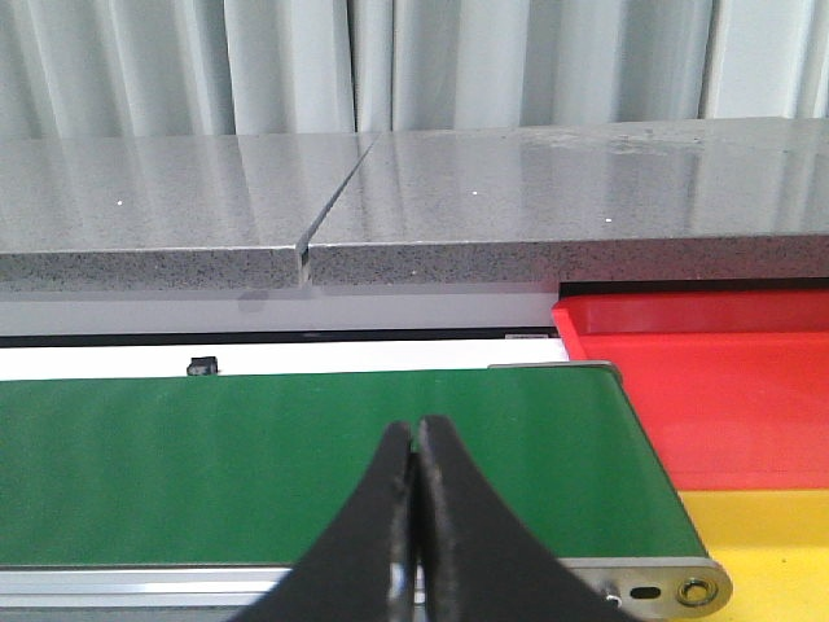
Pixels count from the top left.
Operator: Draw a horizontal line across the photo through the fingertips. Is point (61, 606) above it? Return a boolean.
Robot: false
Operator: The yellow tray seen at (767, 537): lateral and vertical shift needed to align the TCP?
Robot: 18.3 cm to the right / 16.6 cm down
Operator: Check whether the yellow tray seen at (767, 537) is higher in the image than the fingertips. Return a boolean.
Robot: false
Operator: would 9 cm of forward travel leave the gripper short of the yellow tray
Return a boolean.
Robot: true
